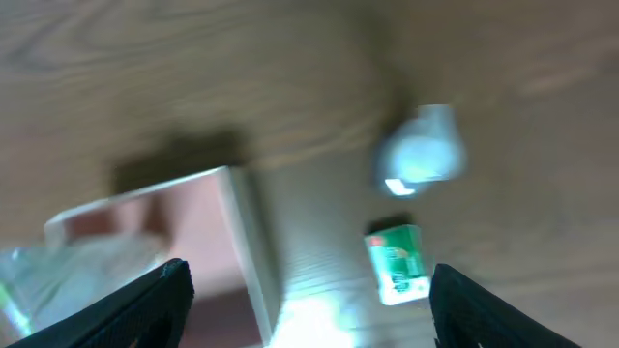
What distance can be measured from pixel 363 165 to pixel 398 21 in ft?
0.619

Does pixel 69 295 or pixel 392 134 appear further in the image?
pixel 392 134

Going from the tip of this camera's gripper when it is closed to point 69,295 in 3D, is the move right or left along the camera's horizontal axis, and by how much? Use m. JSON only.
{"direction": "left", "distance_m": 0.199}

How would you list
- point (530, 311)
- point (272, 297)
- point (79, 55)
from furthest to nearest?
point (79, 55), point (530, 311), point (272, 297)

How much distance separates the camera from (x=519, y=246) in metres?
0.388

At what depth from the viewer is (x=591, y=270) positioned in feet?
1.255

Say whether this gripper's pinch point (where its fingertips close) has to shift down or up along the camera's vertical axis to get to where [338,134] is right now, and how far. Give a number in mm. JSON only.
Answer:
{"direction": "up", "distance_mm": 83}

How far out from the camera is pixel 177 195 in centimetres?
41.4

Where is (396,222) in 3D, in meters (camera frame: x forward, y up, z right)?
(0.398, -0.064, 0.113)

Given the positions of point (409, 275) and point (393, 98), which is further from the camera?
point (393, 98)

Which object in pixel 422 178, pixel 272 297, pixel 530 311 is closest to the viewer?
pixel 422 178

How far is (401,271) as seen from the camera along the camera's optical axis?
0.369m

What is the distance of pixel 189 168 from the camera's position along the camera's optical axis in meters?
0.414

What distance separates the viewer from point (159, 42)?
16.39 inches

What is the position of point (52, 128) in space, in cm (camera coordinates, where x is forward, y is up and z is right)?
(42.5, 6.1, -34.8)

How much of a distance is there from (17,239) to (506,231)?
0.648 m

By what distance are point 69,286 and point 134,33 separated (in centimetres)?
32.5

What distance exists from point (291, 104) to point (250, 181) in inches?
4.41

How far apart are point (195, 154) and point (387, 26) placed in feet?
0.974

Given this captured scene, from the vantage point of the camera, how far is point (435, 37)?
1.291 feet

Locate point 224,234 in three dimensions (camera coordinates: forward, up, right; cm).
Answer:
(41.0, -8.1, -10.7)

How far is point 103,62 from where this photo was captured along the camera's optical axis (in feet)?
1.382

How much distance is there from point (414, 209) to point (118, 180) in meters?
0.392

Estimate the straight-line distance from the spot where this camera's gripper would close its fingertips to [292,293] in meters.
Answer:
0.335

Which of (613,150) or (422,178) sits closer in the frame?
(422,178)

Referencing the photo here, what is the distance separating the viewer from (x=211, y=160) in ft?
1.351

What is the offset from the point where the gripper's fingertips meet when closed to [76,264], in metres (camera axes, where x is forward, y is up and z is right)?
(0.187, -0.048, -0.208)
